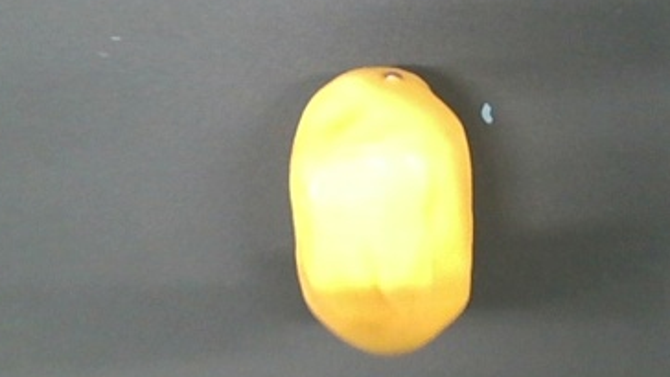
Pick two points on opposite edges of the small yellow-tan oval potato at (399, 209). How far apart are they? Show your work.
Physical size ≈ 5.1 cm
Opposite edges: (294, 213), (470, 207)
Size in the image = √((470 − 294)² + (213 − 207)²) = 176 px
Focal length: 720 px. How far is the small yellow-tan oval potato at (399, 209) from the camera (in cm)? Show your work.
Depth = focal length × physical size ÷ size in the image = 720 × 5.1 ÷ 176 = 20.9 cm
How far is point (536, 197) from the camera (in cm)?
25.2
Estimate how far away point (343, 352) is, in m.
0.279
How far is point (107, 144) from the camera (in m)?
0.251
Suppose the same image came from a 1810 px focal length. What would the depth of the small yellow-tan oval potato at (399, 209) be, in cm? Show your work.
Depth = focal length × physical size ÷ size in the image = 1810 × 5.1 ÷ 176 = 52.4 cm
